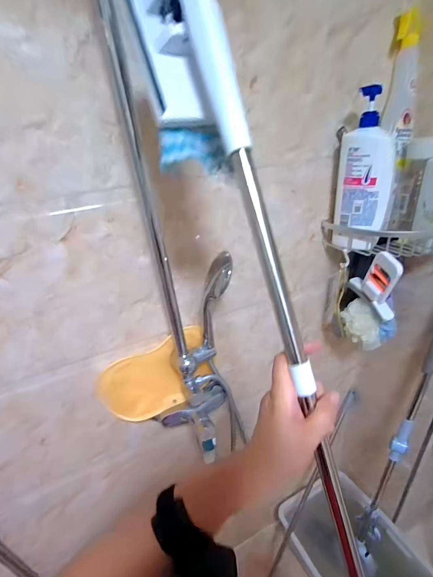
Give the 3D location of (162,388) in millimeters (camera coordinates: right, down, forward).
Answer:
(-120, 240, 671)

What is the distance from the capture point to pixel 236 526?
1052 mm

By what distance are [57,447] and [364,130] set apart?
0.887m

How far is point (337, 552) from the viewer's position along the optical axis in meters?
0.931

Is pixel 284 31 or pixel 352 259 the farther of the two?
pixel 352 259

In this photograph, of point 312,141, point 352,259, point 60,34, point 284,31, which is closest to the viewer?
point 60,34

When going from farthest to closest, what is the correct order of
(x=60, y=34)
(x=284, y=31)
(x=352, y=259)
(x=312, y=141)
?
(x=352, y=259) → (x=312, y=141) → (x=284, y=31) → (x=60, y=34)

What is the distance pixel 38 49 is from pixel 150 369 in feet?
1.687

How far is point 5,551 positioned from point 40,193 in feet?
2.487

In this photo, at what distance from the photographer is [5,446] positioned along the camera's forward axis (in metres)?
0.593

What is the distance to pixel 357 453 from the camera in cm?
96.3

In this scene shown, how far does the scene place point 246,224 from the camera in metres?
0.672

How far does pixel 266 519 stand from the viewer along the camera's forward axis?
39.32 inches

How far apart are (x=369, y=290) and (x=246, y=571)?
107.5cm

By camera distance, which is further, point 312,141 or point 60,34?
point 312,141

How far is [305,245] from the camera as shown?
0.728 metres

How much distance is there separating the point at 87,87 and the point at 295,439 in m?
0.531

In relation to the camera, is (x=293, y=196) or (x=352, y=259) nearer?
(x=293, y=196)

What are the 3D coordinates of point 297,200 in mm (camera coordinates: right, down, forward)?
(178, -174, 676)

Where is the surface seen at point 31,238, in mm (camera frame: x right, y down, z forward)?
(-289, -67, 516)

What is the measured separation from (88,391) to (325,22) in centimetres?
79.7

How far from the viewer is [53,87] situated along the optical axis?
1.546ft

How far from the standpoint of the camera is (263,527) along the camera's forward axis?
0.995m
